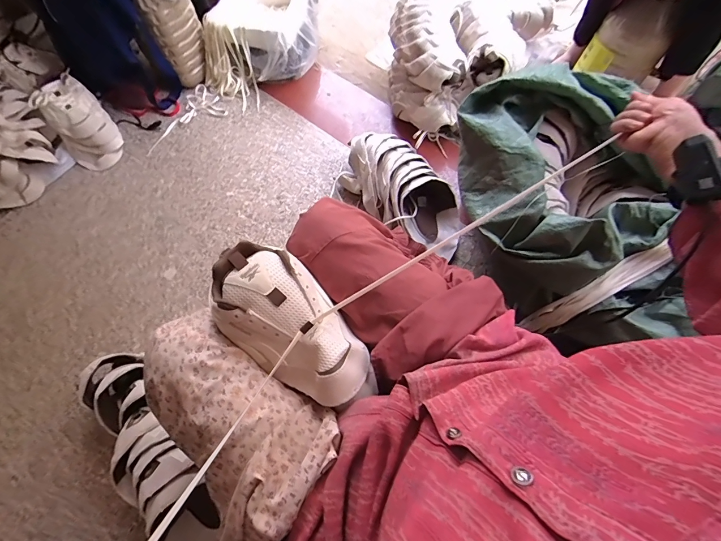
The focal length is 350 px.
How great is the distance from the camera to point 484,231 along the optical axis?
0.593 m

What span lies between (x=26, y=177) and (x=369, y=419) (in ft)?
4.201

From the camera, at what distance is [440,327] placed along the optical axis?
394 mm

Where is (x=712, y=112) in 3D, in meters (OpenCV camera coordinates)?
(1.187, -0.534, 1.172)

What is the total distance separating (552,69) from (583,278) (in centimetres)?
35.8

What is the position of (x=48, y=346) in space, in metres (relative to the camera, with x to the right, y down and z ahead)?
(-0.776, 0.190, 0.866)

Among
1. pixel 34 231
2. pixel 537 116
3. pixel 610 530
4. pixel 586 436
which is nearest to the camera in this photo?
pixel 610 530

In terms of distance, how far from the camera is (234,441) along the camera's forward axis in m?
0.365

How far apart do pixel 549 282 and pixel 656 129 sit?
260 mm

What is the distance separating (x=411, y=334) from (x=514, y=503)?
20.5 centimetres

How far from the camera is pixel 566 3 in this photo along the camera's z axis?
163.8 cm

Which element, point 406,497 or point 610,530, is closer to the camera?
point 610,530

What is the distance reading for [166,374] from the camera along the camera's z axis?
15.31 inches

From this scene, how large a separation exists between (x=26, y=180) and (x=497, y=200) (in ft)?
4.313

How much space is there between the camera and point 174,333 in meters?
0.419

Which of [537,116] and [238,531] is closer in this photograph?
[238,531]

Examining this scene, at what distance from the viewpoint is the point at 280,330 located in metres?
0.400

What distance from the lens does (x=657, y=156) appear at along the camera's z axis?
0.453 metres

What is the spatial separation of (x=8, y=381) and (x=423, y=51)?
4.368ft

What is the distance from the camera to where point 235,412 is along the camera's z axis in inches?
14.71

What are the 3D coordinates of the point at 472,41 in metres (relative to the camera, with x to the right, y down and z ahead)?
(0.334, -0.680, 1.031)

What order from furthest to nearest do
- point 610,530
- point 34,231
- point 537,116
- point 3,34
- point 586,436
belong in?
point 3,34, point 34,231, point 537,116, point 586,436, point 610,530

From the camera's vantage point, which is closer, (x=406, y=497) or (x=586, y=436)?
(x=586, y=436)
